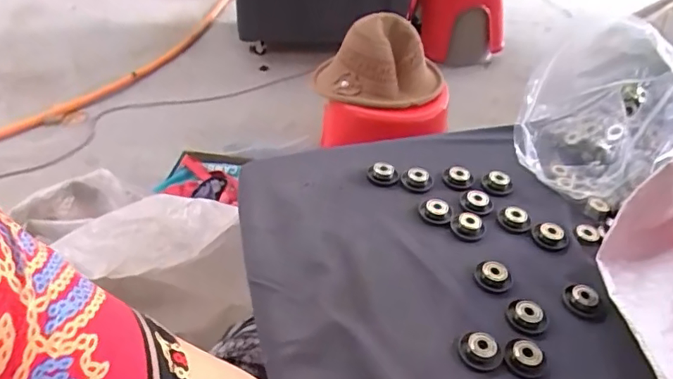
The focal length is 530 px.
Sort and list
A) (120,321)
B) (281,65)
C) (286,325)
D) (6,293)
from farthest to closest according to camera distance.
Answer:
(281,65), (286,325), (120,321), (6,293)

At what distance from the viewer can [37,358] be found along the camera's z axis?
212 millimetres

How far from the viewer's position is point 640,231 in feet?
1.556

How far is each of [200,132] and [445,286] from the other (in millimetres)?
1067

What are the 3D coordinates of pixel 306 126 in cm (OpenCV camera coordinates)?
(-7.8, -16.5, 139.2)

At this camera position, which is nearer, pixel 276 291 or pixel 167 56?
pixel 276 291

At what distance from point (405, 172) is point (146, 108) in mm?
1119

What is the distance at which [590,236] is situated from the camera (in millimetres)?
521

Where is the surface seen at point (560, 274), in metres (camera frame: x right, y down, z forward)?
(0.203, 0.077, 0.482)

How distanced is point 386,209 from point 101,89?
1.297 metres

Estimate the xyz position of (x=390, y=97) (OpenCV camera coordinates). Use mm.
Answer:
(114, -194, 1127)

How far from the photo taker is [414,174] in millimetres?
560

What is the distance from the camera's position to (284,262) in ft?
1.525

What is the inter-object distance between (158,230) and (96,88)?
1068 millimetres

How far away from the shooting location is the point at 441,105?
1.163 m

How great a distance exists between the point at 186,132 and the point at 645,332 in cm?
121.9

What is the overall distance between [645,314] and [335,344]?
236 millimetres

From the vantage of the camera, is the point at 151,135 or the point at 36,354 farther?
the point at 151,135

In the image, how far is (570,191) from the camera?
568 mm

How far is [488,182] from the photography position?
22.58 inches

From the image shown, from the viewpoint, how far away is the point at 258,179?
1.838 feet

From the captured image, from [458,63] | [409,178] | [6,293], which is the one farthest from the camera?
[458,63]
